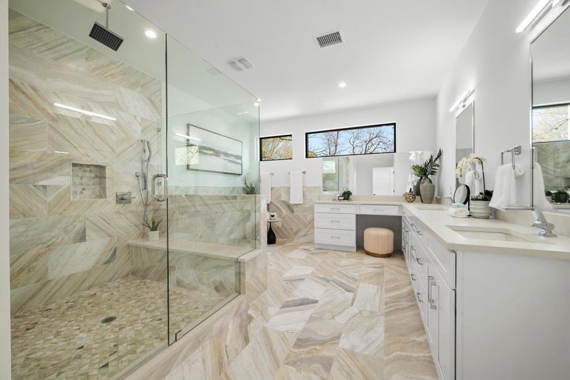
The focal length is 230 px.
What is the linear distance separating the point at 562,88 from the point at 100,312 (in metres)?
3.16

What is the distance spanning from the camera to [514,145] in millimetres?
1581

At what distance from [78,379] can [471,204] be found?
2.86m

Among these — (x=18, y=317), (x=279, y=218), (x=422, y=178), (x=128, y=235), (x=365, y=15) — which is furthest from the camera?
(x=279, y=218)

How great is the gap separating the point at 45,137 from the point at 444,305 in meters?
2.91

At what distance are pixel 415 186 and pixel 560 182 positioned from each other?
275 cm

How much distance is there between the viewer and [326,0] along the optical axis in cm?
185

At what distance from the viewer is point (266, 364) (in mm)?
1395

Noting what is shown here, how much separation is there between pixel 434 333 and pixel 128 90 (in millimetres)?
3230

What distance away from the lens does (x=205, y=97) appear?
1895 mm

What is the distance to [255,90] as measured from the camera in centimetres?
360

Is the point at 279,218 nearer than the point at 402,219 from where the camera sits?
No

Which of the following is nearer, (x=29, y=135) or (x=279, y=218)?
(x=29, y=135)

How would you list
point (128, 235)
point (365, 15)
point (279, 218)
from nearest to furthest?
point (365, 15)
point (128, 235)
point (279, 218)

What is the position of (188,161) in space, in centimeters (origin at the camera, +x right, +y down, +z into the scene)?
(-71, -21, 170)

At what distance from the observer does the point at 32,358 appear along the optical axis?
126cm

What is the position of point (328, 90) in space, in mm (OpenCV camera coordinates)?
(660, -1529, 3543)

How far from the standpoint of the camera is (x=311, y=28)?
2.17 m

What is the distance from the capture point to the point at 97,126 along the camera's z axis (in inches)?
84.4

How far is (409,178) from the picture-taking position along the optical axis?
3.94 m

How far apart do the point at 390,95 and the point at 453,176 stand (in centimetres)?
166

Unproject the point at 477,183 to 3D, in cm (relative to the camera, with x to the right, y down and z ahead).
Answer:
(176, -6, 211)
